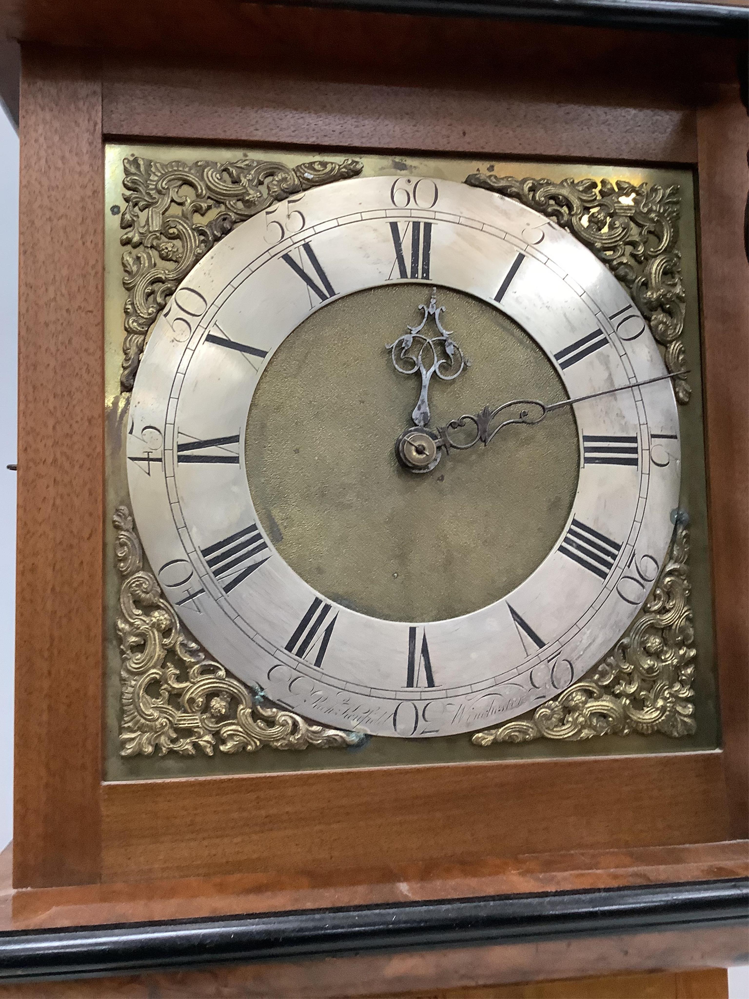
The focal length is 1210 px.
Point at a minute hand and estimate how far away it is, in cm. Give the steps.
Location: (524, 414)
Opposite edges: (438, 435), (688, 370)
Apparent span = √((688 − 438)² + (435 − 370)²) = 258 px
Real span ≈ 12.6 cm
Distance = focal length × real span ÷ apparent span = 1210 × 12.6 ÷ 258 = 59.1 cm
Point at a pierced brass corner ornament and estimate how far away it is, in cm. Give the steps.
Location: (189, 680)
Opposite edges: (113, 516), (257, 748)
Apparent span = √((257 − 113)² + (748 − 516)²) = 273 px
Real span ≈ 12.7 cm
Distance = focal length × real span ÷ apparent span = 1210 × 12.7 ÷ 273 = 56.3 cm
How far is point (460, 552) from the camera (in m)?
0.585
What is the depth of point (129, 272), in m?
0.574
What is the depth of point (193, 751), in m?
0.559
